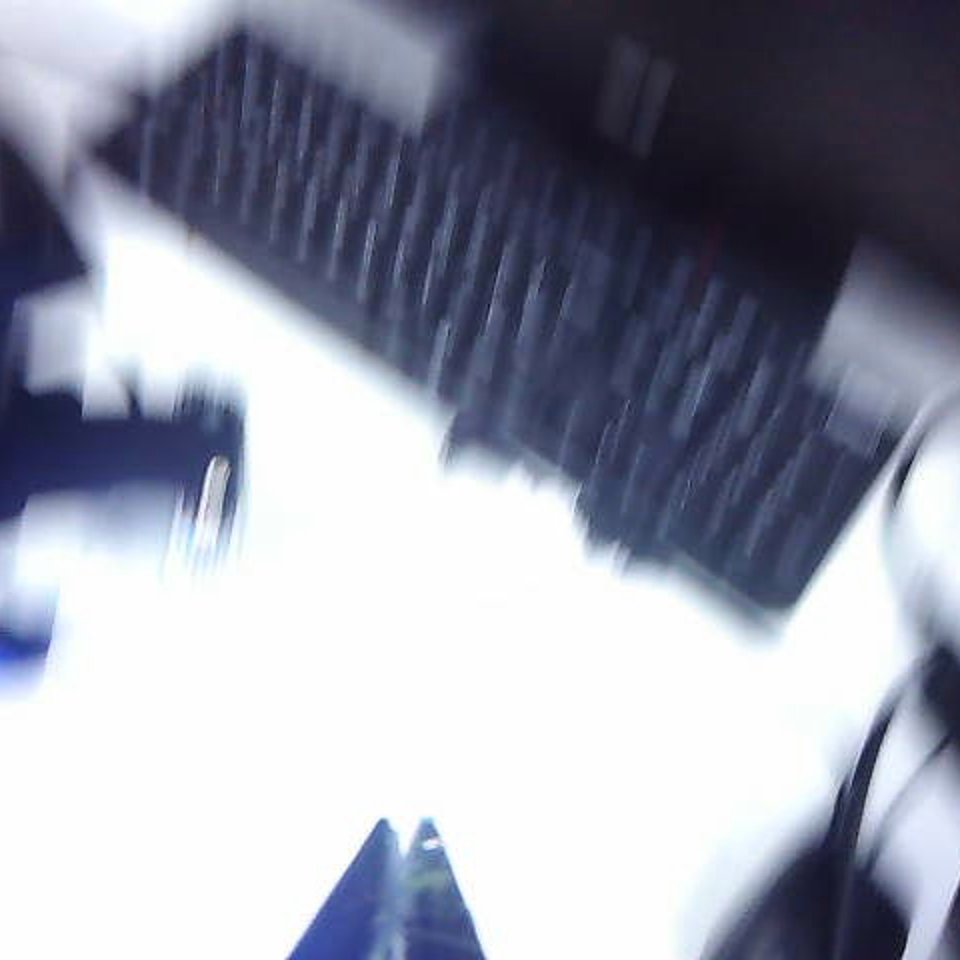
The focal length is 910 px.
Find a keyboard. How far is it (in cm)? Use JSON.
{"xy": [607, 349], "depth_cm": 45.6}
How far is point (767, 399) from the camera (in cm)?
45.5
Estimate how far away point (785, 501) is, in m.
0.440
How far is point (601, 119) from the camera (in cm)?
48.4
